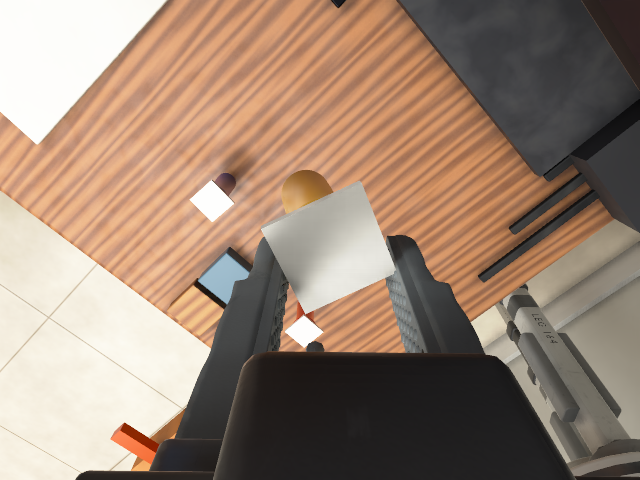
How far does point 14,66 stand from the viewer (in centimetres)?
47.1

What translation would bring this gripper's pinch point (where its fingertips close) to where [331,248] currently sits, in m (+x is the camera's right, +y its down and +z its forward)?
(-0.003, -0.003, -0.032)

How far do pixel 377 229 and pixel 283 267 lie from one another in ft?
0.107

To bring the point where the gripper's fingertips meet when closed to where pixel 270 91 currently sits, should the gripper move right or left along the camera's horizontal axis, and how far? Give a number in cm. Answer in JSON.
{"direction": "left", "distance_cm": 6.4}

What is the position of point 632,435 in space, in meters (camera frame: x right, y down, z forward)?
(0.757, 0.473, 1.024)

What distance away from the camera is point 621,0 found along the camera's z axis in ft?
0.919

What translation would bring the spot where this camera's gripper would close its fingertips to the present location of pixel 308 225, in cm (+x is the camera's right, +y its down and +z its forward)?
(-1.0, -1.0, -3.6)

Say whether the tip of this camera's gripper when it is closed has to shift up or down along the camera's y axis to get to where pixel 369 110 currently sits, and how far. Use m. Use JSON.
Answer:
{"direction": "up", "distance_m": 0.157}

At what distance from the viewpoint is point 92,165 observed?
522 mm

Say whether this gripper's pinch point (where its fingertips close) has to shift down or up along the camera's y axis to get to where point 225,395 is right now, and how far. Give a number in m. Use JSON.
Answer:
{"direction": "down", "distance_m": 0.026}

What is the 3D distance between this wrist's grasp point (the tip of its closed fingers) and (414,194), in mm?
389

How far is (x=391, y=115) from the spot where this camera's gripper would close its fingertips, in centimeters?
36.9

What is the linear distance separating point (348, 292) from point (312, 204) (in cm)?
3.3

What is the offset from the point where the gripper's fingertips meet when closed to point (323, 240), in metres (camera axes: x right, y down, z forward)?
(-0.006, -0.005, -0.034)

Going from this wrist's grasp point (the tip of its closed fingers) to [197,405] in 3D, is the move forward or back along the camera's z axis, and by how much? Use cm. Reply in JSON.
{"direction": "back", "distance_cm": 8.5}

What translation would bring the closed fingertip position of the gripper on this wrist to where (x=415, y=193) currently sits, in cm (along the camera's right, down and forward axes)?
(11.4, -6.4, 36.6)

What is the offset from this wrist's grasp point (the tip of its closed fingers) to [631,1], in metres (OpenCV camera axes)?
(0.194, -0.159, 0.104)

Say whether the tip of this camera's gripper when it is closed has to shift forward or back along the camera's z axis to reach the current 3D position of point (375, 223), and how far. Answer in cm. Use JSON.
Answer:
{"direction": "back", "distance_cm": 3.3}

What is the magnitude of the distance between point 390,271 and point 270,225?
0.044 m

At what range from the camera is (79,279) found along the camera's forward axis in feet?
4.704
